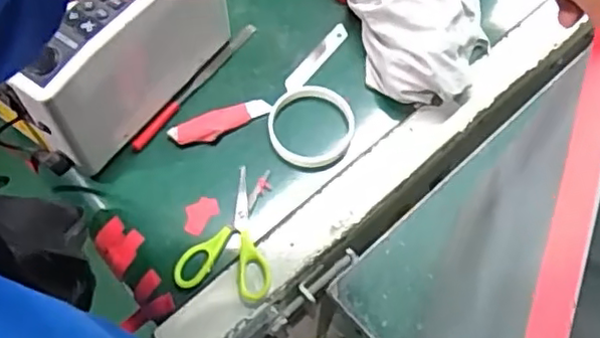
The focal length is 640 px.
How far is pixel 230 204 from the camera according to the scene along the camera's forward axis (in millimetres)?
609

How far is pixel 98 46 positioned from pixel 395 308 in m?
0.337

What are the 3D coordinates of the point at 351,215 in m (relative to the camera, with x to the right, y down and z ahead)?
(0.048, 0.043, 0.603)

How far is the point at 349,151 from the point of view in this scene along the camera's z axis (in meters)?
0.628

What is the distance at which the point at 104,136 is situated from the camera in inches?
23.25

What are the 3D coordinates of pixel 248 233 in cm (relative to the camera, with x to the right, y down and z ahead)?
(-4.6, 5.8, 59.6)

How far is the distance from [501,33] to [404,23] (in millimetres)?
139

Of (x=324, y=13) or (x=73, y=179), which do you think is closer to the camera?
(x=73, y=179)

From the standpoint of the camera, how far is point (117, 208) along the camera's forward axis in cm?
61.1

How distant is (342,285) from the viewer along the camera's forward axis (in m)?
0.596

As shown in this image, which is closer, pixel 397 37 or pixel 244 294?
pixel 244 294

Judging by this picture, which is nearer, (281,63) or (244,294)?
(244,294)

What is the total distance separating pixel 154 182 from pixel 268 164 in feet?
0.356

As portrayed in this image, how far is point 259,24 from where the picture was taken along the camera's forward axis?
700mm

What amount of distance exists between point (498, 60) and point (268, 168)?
0.911ft

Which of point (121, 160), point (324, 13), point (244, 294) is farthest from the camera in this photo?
point (324, 13)

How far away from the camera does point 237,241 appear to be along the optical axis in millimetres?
594

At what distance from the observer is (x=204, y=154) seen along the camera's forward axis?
633mm

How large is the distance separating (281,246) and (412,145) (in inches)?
6.45

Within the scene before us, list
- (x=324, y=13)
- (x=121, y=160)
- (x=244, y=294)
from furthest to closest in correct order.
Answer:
(x=324, y=13) → (x=121, y=160) → (x=244, y=294)

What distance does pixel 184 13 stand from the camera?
0.595 metres

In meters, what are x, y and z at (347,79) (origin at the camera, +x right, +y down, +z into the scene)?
(0.050, -0.095, 0.678)

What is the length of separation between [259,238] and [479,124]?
257mm
